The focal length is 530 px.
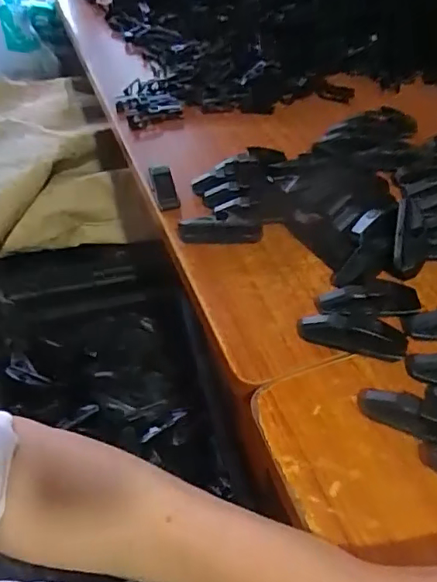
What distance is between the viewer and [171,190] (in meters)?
0.51

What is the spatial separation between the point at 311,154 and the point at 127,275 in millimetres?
464

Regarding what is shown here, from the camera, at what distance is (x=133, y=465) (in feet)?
1.02

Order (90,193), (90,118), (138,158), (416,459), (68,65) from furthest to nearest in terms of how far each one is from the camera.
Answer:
(68,65) > (90,118) > (90,193) > (138,158) > (416,459)

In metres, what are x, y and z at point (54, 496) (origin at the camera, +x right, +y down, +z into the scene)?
(-0.090, 0.112, 0.290)

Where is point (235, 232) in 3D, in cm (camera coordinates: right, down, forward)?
(1.5, -5.1, 46.8)

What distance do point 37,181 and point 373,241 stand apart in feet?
1.99

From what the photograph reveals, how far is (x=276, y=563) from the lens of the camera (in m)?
0.25

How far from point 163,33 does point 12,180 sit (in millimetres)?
332

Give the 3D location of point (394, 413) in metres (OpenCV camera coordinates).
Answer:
(0.111, 0.077, 0.335)

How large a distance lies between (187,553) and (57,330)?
0.58 m

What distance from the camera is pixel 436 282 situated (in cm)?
42.9

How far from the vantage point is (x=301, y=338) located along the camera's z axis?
0.39 metres

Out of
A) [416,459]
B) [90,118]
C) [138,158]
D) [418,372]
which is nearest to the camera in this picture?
[416,459]

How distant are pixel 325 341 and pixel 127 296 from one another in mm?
488

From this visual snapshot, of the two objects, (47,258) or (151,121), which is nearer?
(151,121)

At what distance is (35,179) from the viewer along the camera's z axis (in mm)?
853

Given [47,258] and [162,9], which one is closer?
[162,9]

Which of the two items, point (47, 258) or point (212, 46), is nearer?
point (212, 46)

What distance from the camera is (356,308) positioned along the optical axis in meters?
0.39

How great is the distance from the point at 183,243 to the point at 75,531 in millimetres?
256

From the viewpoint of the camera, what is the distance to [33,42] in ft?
4.33

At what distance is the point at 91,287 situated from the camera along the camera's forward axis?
90.2 cm
